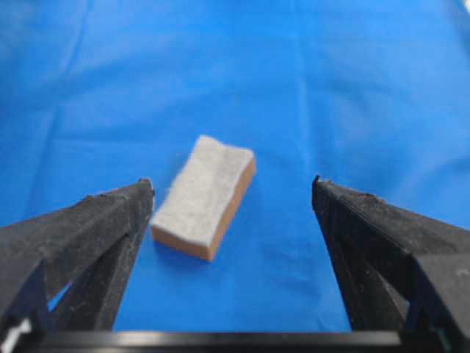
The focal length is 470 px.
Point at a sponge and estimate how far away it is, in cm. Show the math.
Position in the image: (203, 195)
Edges: (177, 250), (228, 145)
Apparent size = √((228 - 177)² + (250 - 145)²) = 117 px
True size ≈ 10.8 cm
Depth = focal length · true size / apparent size = 470 · 10.8 / 117 = 43.4 cm
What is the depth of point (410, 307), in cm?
9.2
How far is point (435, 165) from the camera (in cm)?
45.7
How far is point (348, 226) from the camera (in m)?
0.13
